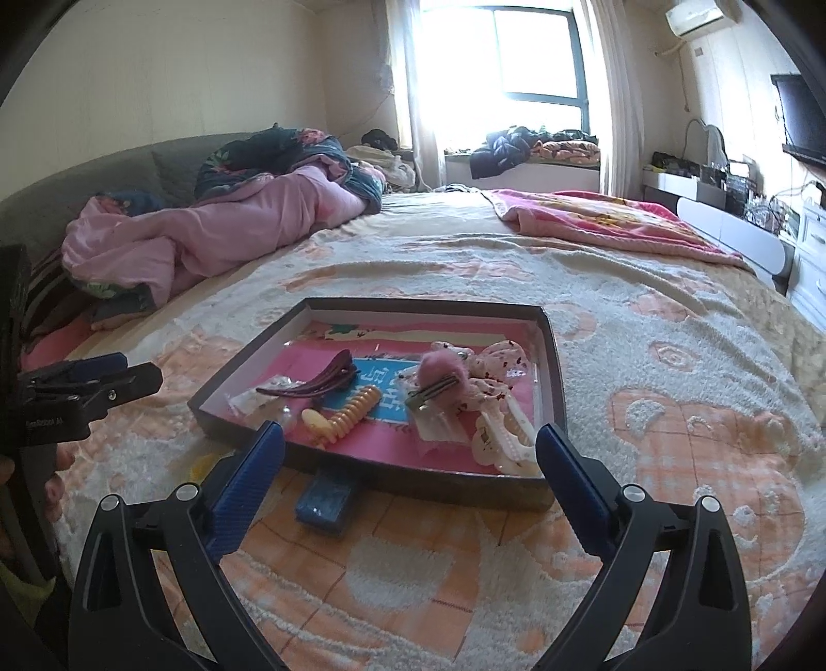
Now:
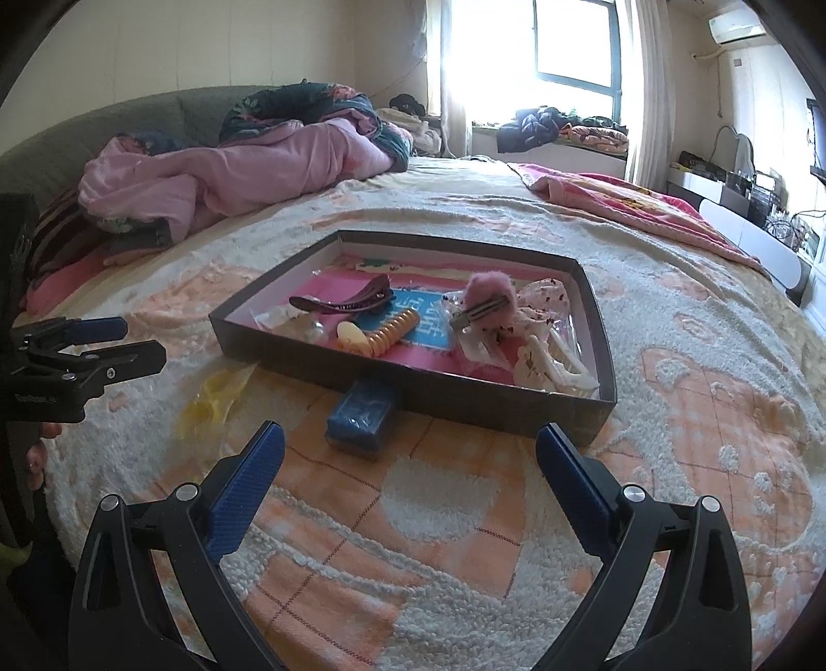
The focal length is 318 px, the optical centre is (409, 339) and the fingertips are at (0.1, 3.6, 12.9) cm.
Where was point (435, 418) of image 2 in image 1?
[396, 496]
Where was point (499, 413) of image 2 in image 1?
[454, 492]
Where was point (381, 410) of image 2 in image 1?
[341, 498]
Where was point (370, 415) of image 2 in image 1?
[331, 504]
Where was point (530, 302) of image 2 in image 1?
[489, 368]
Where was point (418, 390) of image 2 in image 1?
[377, 476]
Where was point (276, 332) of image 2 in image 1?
[247, 421]
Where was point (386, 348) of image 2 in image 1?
[350, 428]
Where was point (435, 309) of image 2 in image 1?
[397, 381]
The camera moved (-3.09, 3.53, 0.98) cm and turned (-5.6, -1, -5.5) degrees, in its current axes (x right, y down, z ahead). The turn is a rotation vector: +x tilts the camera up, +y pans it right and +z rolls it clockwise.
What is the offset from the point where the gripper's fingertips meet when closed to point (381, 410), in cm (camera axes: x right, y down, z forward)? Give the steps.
In image 1: (341, 498)
Lens distortion: too large to triangulate
Depth by eye ≈ 17.0 cm
Right of the camera = (x − centre x) × depth ÷ focal length = (381 − 409) × 17.0 ÷ 318 = -1.5 cm
Down from the camera = (y − centre y) × depth ÷ focal length = (410 − 339) × 17.0 ÷ 318 = 3.8 cm
Offset = (right, down, depth) − fingertips = (-1.5, 3.8, 17.0) − (0.1, 3.6, 12.9) = (-1.6, 0.2, 4.1) cm
Between the fingers? no
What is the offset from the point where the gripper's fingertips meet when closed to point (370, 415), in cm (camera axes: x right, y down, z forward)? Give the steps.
In image 1: (331, 504)
Lens distortion: too large to triangulate
Depth by eye ≈ 16.6 cm
Right of the camera = (x − centre x) × depth ÷ focal length = (370 − 409) × 16.6 ÷ 318 = -2.0 cm
Down from the camera = (y − centre y) × depth ÷ focal length = (415 − 339) × 16.6 ÷ 318 = 4.0 cm
Offset = (right, down, depth) − fingertips = (-2.0, 4.0, 16.6) − (0.1, 3.6, 12.9) = (-2.1, 0.4, 3.7) cm
Between the fingers? no
